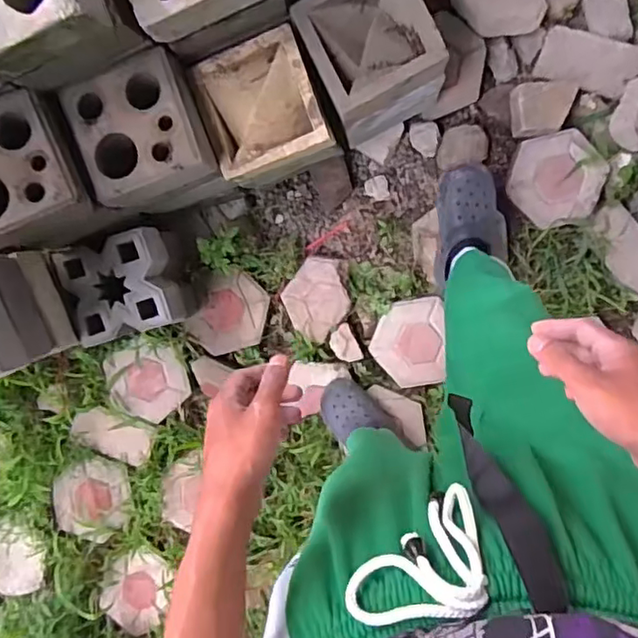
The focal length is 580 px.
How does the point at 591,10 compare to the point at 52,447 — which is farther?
the point at 52,447

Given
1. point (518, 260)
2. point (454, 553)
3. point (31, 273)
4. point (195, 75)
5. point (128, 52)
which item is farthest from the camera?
point (518, 260)

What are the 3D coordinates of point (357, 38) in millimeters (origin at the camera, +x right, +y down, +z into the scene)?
(63, -463, 967)

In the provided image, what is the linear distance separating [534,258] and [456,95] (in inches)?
15.18

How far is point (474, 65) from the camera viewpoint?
1.219m

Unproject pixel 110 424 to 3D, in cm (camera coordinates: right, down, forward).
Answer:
(-49.0, 24.8, 137.4)

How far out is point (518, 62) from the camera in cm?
123.2

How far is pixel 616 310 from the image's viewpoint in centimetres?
127.8

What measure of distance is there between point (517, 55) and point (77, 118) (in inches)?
34.86

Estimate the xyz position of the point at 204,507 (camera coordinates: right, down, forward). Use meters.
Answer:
(-0.078, 0.129, 0.399)

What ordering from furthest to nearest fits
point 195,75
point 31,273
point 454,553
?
1. point 31,273
2. point 195,75
3. point 454,553

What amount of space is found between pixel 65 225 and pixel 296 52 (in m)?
0.474

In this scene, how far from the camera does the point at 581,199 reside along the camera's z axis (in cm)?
125.1

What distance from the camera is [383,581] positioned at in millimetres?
386

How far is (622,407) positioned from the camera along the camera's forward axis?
385 mm

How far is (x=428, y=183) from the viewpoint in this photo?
4.229 ft

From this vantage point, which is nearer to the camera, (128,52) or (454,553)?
(454,553)

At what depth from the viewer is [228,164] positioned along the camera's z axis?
1017mm

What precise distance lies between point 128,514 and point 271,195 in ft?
2.655

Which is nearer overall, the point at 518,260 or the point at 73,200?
the point at 73,200

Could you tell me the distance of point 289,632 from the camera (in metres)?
0.407

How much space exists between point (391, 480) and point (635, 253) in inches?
40.19

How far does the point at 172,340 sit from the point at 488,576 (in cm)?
109.1
